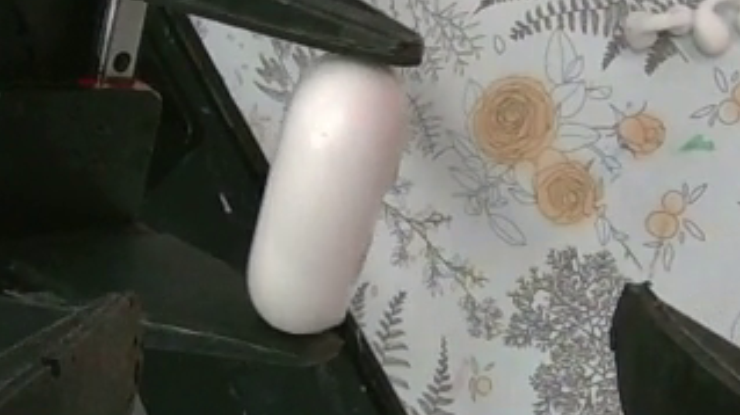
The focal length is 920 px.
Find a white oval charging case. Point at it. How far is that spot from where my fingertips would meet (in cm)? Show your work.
Where the fingertips would meet: pixel (377, 313), depth ≈ 14.9 cm
White oval charging case: pixel (342, 149), depth ≈ 18.9 cm
Forward = object depth − fingertip depth = 18.9 − 14.9 = 4.0 cm
Right of the fingertips ≈ -0.8 cm
Down from the fingertips ≈ -2.9 cm
Distance = √(forward² + right² + down²) = √(4.0² + (-0.8)² + (-2.9)²) = 5.0 cm
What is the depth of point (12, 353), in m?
0.11
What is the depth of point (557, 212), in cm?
38.9
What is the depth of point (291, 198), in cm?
19.5
